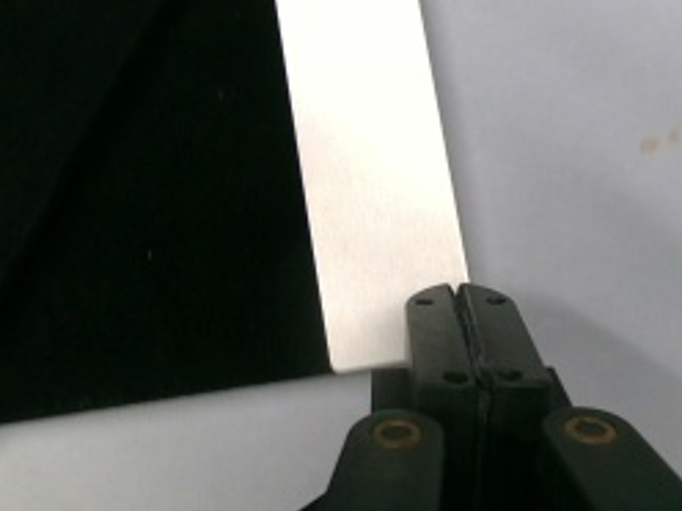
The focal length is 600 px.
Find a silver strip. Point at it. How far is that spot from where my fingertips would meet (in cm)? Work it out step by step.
Where the fingertips would meet: at (450, 325), depth ≈ 11.2 cm
Silver strip: at (372, 168), depth ≈ 12.3 cm
Ahead = object depth - fingertip depth = 12.3 - 11.2 = 1.1 cm
Right of the fingertips ≈ -1.5 cm
Down from the fingertips ≈ -3.2 cm
Distance = sqrt(ahead^2 + right^2 + down^2) = sqrt(1.1^2 + (-1.5)^2 + (-3.2)^2) = 3.7 cm
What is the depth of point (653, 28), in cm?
12.1
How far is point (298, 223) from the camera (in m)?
0.123
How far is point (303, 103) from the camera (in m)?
0.125
